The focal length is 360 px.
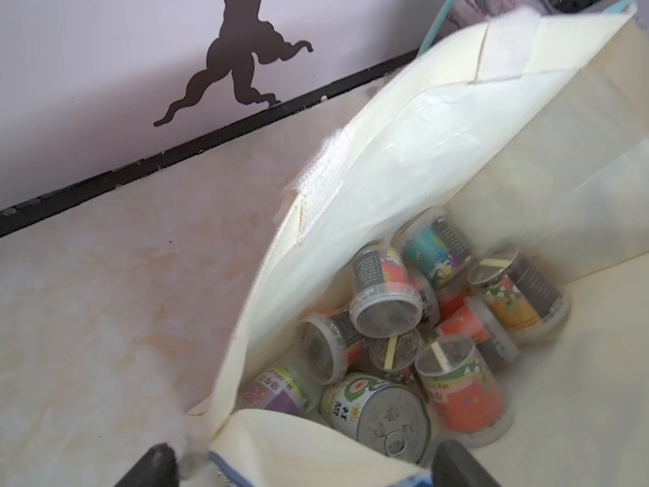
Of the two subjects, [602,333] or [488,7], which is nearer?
[602,333]

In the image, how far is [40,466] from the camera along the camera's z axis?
0.295 metres

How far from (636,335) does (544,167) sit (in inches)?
5.27

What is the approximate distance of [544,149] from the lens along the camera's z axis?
304 mm

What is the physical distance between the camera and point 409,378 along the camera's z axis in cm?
35.0

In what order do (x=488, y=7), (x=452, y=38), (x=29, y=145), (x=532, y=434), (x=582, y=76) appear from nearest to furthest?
1. (x=452, y=38)
2. (x=582, y=76)
3. (x=532, y=434)
4. (x=29, y=145)
5. (x=488, y=7)

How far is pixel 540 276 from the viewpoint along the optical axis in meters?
0.339

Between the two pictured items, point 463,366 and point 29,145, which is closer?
point 463,366

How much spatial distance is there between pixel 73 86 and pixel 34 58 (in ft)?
0.133

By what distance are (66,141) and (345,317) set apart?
36.0cm

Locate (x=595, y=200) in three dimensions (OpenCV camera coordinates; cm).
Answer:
(20.6, -3.0, 29.2)

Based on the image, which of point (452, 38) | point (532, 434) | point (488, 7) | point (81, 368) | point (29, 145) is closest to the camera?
point (452, 38)

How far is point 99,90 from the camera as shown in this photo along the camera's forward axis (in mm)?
378

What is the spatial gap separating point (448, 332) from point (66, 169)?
0.461 m

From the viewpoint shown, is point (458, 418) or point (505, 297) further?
point (505, 297)

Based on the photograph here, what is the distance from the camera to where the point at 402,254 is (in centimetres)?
40.3

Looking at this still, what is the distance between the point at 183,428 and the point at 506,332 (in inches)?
12.85

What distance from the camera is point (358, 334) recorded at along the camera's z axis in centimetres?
35.2

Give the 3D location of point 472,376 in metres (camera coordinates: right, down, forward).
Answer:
(0.121, 0.103, 0.299)

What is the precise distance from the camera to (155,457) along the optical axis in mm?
80

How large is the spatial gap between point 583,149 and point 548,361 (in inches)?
6.50

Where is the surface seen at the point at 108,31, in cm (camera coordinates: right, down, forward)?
(-21.2, -19.3, 34.6)

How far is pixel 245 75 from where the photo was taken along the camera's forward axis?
0.495m
